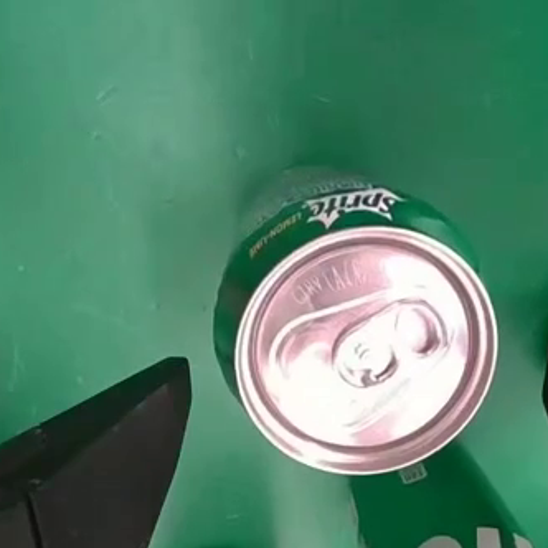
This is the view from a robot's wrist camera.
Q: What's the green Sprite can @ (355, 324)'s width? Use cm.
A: 6.1
